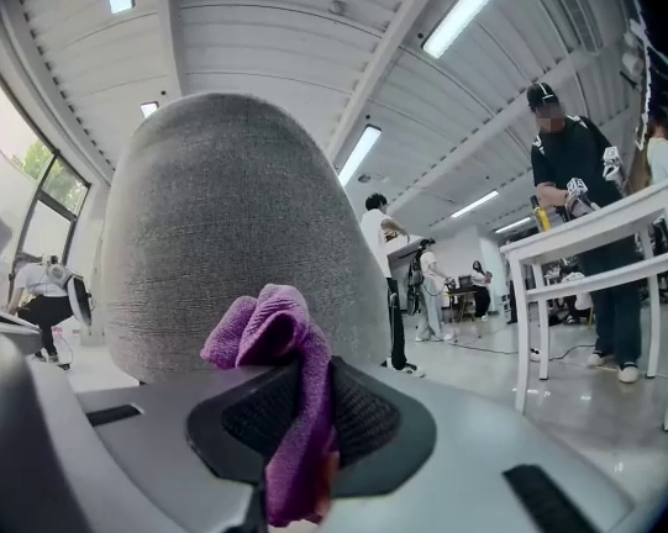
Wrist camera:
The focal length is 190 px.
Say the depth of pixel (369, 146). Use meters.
Estimated at 2.14 m.
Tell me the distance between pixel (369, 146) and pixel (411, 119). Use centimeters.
About 77 cm, straight-line.
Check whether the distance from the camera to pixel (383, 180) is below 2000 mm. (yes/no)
No
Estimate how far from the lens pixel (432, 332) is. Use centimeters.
I'd say 266 cm.
